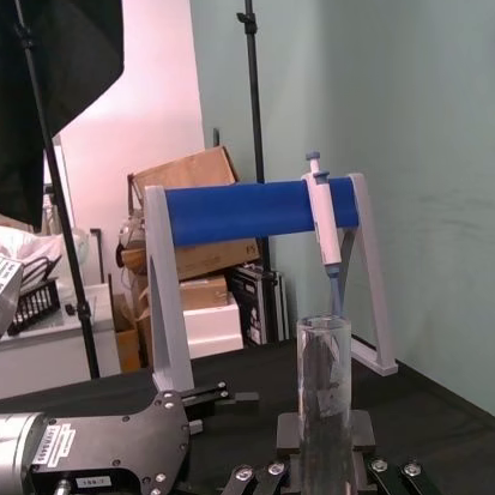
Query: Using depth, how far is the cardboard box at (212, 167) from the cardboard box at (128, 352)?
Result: 0.89 m.
